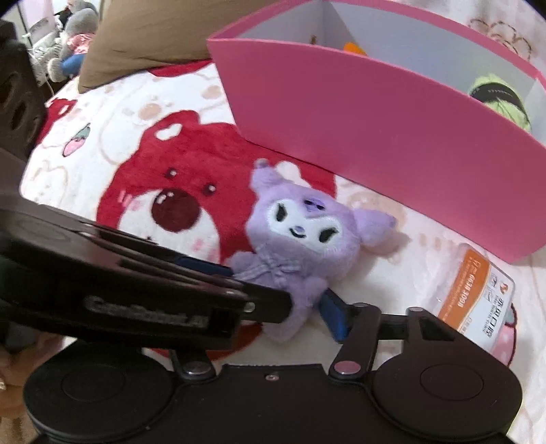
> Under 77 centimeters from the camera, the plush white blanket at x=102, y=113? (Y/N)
Y
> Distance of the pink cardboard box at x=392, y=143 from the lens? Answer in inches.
5.5 inches
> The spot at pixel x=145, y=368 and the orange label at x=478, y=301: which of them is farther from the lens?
the orange label at x=478, y=301
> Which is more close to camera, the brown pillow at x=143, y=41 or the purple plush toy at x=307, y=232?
the purple plush toy
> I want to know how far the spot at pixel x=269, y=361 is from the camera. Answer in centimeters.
14.4 centimeters
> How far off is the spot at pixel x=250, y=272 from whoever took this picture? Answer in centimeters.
14.9 centimeters
